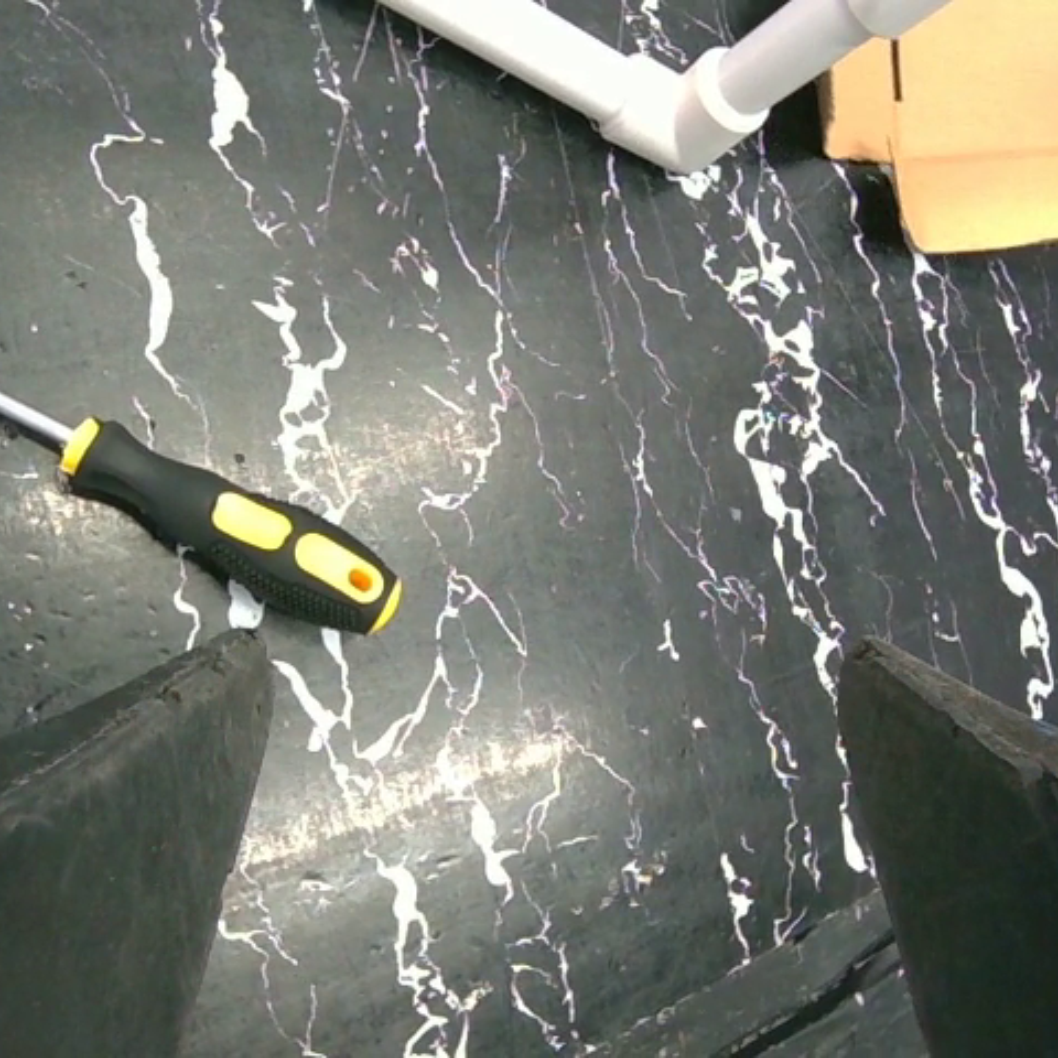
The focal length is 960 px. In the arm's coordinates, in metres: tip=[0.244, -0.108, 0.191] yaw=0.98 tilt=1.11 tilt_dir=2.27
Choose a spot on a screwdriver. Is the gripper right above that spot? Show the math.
Screwdriver: at (270, 545)
Where the gripper would land: (280, 671)
Offset right in the image ≈ -0.012 m
Offset up in the image ≈ 0.035 m
Image right, in the arm's axes = (cos(yaw), sin(yaw)) = (cos(0.98), sin(0.98)) = (0.557, 0.830)
Image up, in the arm's axes = (-sin(yaw), cos(yaw)) = (-0.830, 0.557)
Move = offset right × image right + offset up × image up = -0.012 × (0.557, 0.830) + 0.035 × (-0.830, 0.557) = (-0.036, 0.010) m
Goal = tip + move = (0.244, -0.108) + (-0.036, 0.010) = (0.208, -0.098) m
Distance to move = √((-0.036)² + 0.010²) = 0.037 m
Lined up (within 0.02 m)? 0.037 ≥ 0.02, so no
